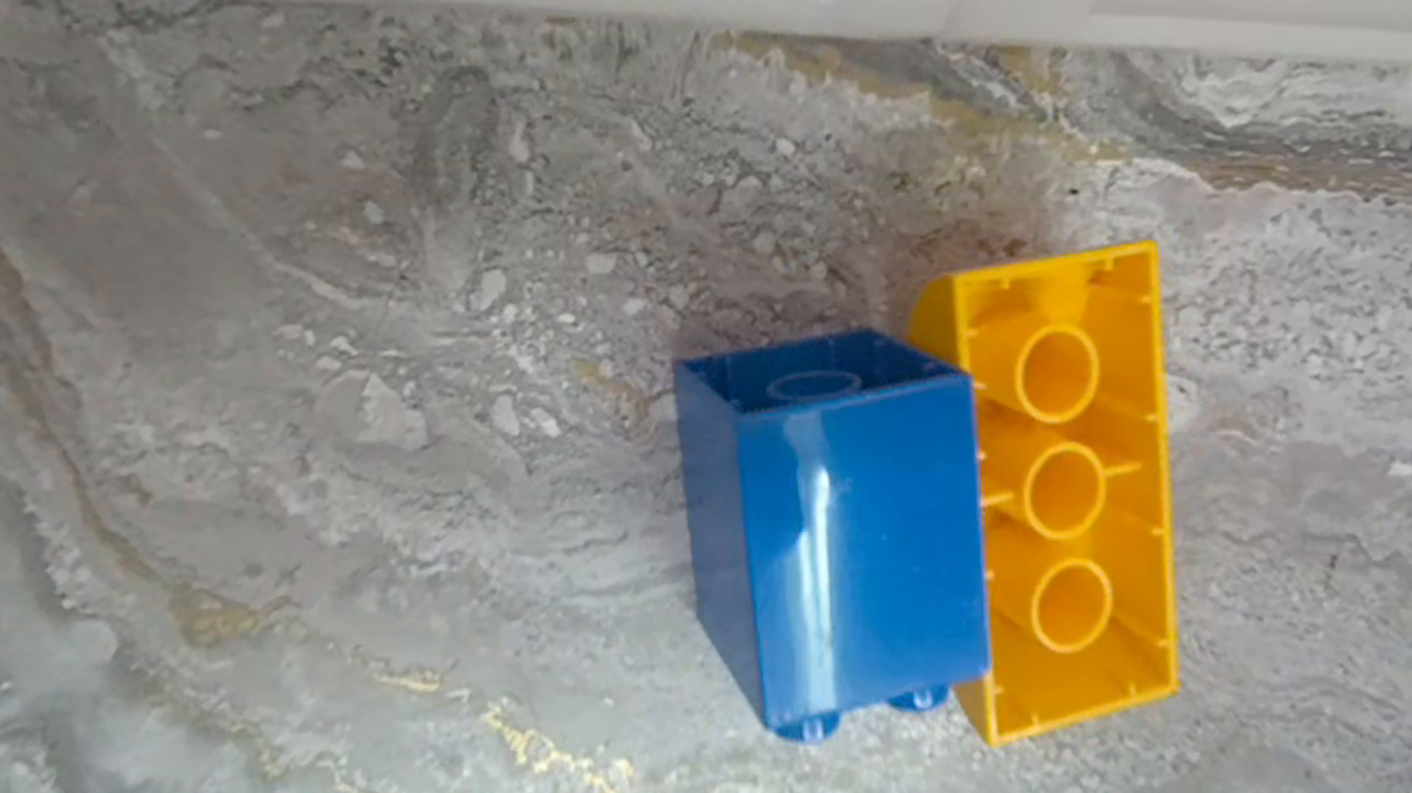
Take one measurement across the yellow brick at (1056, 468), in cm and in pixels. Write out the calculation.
Physical span ≈ 6.4 cm
Endpoints: (1030, 260), (1089, 719)
Apparent span = √((1089 − 1030)² + (719 − 260)²) = 463 px
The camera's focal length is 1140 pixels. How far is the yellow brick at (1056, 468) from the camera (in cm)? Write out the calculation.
Depth = focal length × physical span ÷ apparent span = 1140 × 6.4 ÷ 463 = 15.8 cm
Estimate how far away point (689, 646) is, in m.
0.172
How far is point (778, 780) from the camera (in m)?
0.179
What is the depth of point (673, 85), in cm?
16.2
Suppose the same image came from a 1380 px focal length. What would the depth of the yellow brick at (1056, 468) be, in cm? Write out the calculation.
Depth = focal length × physical span ÷ apparent span = 1380 × 6.4 ÷ 463 = 19.1 cm
